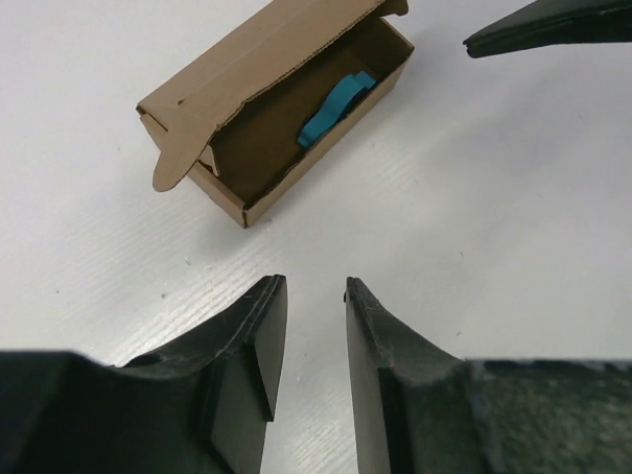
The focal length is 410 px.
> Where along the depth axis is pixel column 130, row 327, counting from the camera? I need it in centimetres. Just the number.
28.3
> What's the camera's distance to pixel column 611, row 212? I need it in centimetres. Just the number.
35.2
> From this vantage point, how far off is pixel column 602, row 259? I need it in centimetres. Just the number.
34.1
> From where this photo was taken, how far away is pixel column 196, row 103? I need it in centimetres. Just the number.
18.5
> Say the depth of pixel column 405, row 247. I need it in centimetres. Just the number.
32.0
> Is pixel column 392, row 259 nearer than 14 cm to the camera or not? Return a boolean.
false
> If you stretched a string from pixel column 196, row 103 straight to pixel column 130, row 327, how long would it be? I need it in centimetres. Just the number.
17.3
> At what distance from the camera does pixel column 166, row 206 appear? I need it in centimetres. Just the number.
30.4
